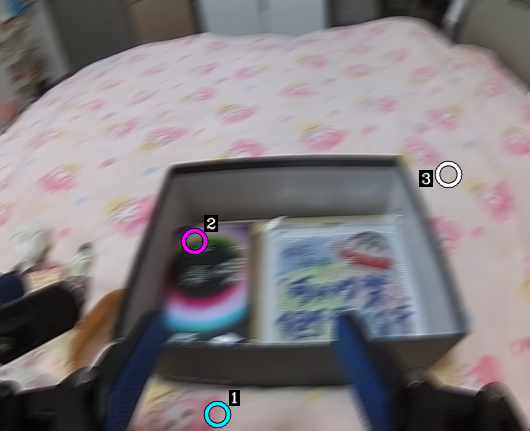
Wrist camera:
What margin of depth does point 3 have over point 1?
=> About 211 mm.
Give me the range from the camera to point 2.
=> Somewhere near 375 mm.
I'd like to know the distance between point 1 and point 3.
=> Estimated: 504 mm.
